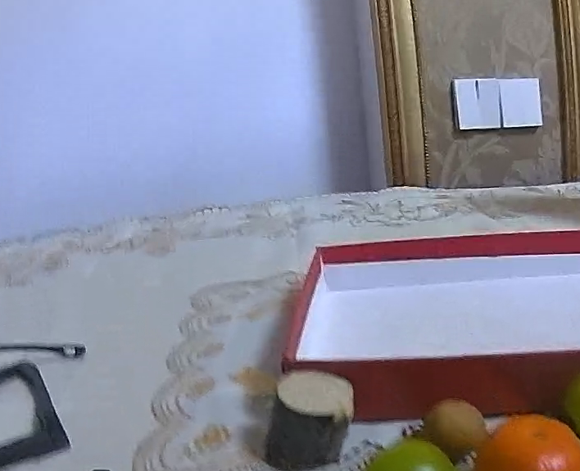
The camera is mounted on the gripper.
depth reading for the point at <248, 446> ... 0.272 m
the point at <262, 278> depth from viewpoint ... 0.516 m
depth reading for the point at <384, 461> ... 0.205 m
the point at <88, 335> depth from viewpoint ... 0.442 m
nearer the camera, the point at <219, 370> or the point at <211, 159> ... the point at <219, 370>
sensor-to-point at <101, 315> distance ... 0.481 m
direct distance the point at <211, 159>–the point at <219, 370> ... 0.753 m
